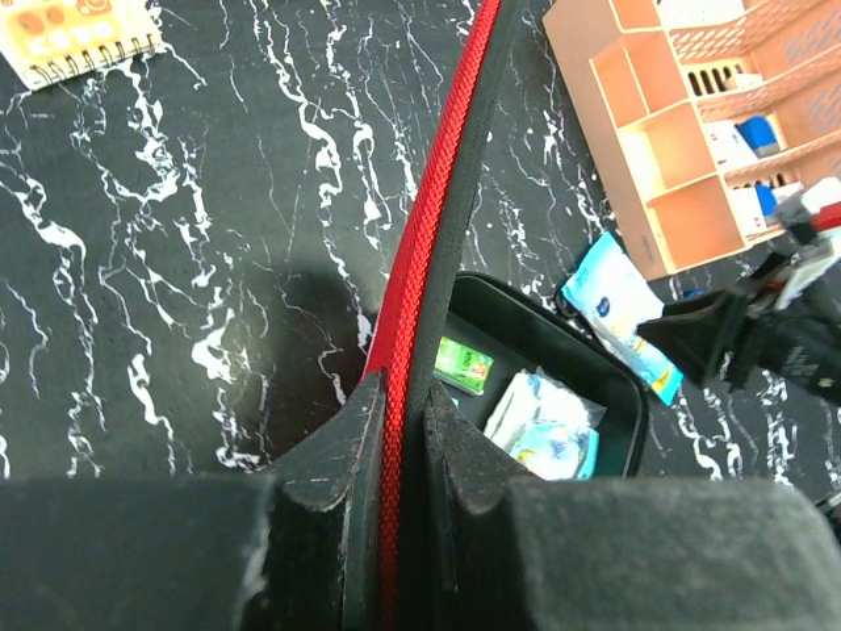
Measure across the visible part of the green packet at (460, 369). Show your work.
True size ≈ 3.6 cm
Edges: (453, 385), (470, 348)
Size in the image = sqrt((470 - 453)^2 + (385 - 348)^2) = 41 px
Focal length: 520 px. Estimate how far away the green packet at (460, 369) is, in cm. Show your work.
Depth = focal length * true size / size in the image = 520 * 3.6 / 41 = 45.7 cm
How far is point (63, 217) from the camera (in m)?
0.377
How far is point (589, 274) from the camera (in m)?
0.531
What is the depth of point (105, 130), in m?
0.398
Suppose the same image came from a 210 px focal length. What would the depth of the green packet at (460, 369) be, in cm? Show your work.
Depth = focal length * true size / size in the image = 210 * 3.6 / 41 = 18.4 cm
